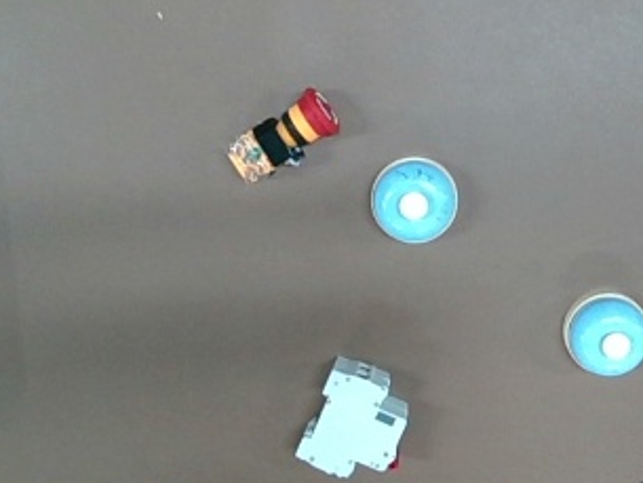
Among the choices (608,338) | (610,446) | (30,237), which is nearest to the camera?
(608,338)

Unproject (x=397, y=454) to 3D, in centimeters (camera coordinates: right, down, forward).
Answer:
(6.0, 16.5, 64.0)

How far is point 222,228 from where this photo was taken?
63.2 cm

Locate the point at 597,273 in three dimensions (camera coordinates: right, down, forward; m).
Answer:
(0.208, 0.024, 0.594)

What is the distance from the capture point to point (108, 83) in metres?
0.626

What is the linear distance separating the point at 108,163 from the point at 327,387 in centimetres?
23.3

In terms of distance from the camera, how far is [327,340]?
0.634m

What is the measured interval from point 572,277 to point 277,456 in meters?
0.268

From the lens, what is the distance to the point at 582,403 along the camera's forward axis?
61.3 cm

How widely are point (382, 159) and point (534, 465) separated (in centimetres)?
26.5

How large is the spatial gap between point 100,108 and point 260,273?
169 mm

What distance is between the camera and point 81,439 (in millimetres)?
677

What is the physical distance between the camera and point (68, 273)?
0.655 meters

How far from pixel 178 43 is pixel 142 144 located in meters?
0.080

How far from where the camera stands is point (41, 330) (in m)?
0.666

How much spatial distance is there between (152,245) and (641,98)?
0.381 meters

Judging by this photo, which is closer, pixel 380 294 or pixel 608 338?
pixel 608 338

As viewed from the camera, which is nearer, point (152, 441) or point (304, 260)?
point (304, 260)

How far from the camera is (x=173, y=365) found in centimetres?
65.6

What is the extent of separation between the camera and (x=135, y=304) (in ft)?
2.139

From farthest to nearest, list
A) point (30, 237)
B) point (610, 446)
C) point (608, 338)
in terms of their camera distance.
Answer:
point (30, 237), point (610, 446), point (608, 338)

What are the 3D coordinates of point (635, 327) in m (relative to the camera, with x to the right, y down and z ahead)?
(0.227, 0.063, 0.568)

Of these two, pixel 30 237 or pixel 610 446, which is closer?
pixel 610 446
